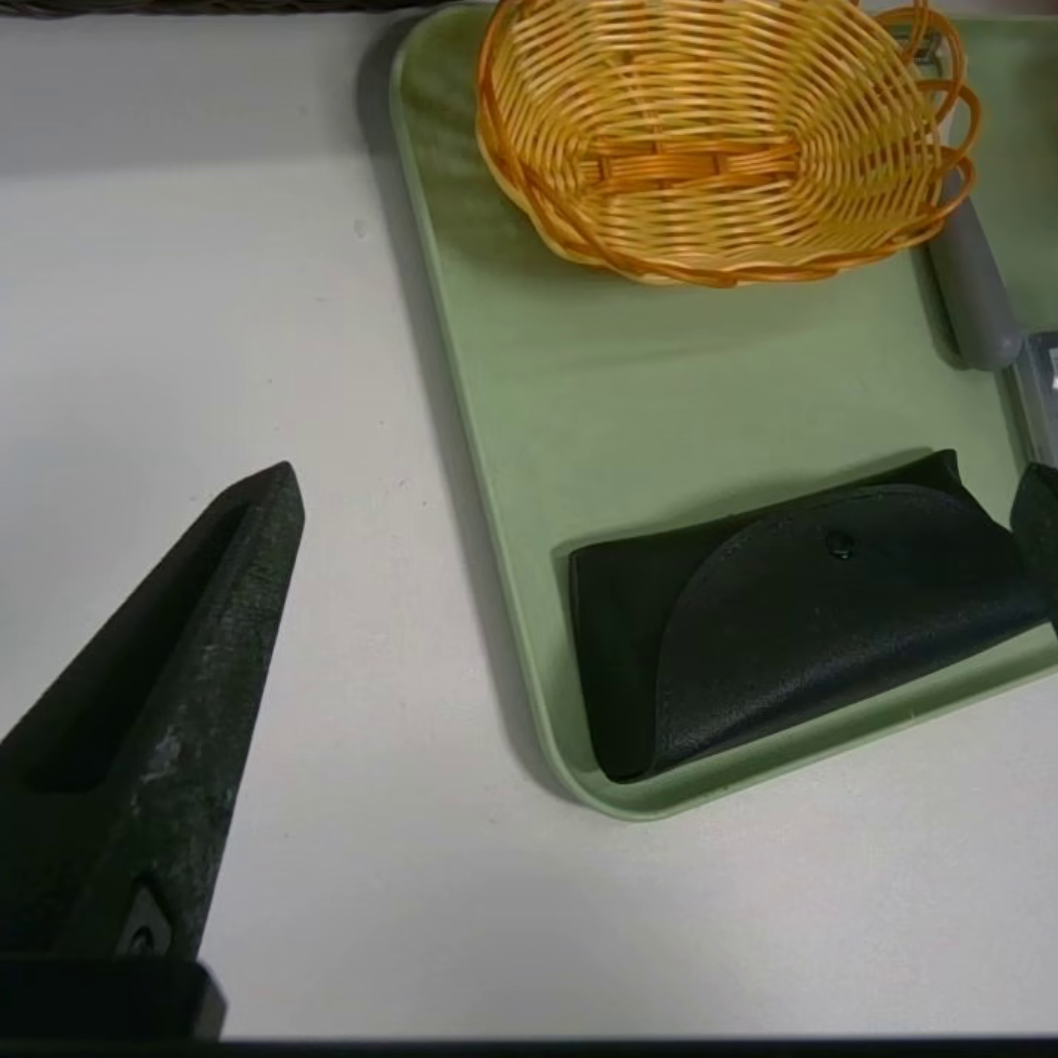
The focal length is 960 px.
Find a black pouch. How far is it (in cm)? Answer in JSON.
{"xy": [761, 616], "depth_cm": 28.7}
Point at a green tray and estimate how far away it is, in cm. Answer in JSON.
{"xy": [669, 404], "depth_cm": 32.7}
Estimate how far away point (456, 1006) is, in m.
0.277
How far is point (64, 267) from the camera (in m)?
0.267
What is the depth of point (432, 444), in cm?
29.8
